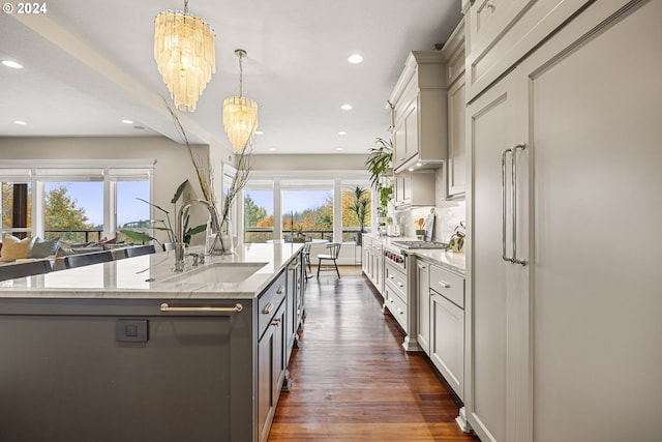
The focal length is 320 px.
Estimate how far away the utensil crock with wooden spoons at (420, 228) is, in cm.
432.0
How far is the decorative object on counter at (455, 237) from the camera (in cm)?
264.4
